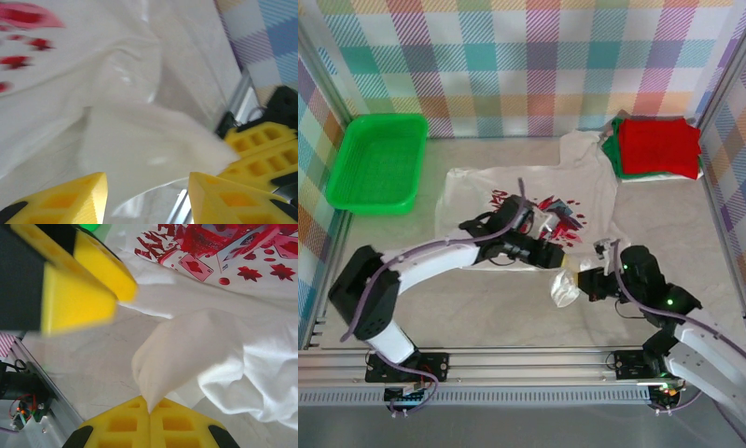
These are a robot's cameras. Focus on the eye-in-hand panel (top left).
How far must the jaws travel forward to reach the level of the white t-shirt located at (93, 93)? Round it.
5 in

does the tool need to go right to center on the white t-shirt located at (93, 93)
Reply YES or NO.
NO

